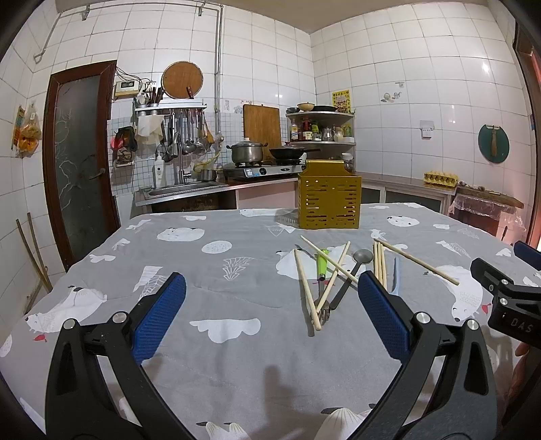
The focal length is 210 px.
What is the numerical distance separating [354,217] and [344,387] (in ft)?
1.38

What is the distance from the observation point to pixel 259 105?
188.0cm

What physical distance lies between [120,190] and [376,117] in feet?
8.03

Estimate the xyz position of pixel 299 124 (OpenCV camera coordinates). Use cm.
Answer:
(32.1, -99.8, 212.3)

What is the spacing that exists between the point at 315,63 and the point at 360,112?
978 millimetres

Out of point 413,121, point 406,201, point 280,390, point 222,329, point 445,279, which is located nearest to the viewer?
point 280,390

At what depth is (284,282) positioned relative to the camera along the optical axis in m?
0.29

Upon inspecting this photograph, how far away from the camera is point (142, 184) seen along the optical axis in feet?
4.63

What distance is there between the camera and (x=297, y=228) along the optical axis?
50.5 cm

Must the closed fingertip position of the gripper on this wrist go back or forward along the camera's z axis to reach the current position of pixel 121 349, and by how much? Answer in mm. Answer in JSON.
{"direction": "back", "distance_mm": 87}

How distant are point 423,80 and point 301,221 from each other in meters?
2.01

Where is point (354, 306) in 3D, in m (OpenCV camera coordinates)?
(0.105, 0.112, 0.228)

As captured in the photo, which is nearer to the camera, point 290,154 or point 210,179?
point 210,179

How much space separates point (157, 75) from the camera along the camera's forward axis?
1.24m

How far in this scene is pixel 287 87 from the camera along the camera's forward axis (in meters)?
2.03

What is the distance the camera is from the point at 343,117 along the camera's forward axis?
2015 millimetres

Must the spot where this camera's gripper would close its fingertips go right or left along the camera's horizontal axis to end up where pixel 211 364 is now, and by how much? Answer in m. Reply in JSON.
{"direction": "left", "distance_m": 0.055}

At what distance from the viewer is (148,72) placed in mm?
1187

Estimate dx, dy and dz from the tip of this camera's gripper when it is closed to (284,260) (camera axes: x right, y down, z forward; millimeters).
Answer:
(25, 43, 227)

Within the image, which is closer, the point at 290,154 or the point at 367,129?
the point at 290,154

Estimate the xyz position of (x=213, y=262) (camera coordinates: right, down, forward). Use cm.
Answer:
(-9.9, 8.2, 35.1)

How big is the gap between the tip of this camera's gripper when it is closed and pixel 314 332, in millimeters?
118

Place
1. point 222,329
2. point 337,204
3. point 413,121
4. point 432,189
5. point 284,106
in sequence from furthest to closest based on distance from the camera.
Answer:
1. point 284,106
2. point 413,121
3. point 432,189
4. point 337,204
5. point 222,329

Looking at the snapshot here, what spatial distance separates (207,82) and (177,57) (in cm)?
38.4

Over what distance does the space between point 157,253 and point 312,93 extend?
2615 mm

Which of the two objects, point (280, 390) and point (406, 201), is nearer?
point (280, 390)

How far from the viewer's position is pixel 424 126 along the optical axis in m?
1.41
